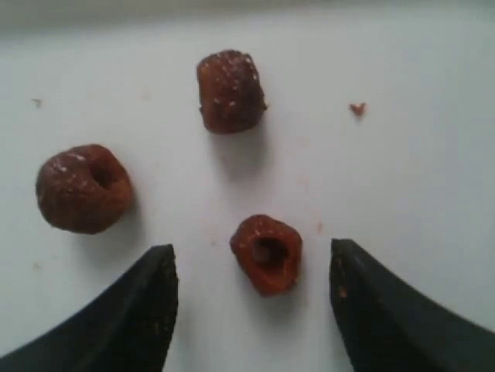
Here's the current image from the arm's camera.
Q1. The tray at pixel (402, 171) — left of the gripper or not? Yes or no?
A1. No.

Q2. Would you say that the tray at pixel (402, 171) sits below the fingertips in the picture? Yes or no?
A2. No.

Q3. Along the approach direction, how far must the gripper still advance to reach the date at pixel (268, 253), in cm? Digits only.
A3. 1.1

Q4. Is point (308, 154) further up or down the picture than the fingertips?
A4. Up.

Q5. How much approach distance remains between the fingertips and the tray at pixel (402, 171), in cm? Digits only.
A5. 1.8

